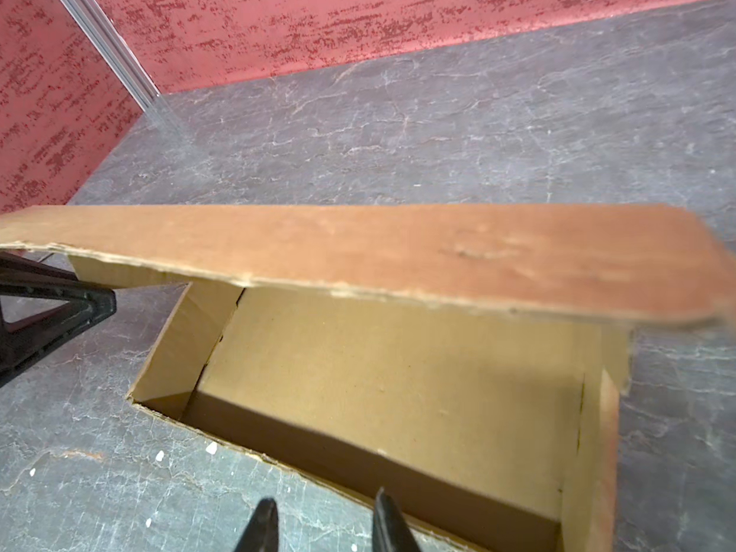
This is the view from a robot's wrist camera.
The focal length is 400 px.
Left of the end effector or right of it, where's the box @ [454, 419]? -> Right for the box @ [454, 419].
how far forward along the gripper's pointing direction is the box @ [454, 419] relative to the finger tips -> That'd be 117 mm.
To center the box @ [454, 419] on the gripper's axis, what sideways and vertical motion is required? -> It's 82 mm to the right and 82 mm down in the gripper's frame.
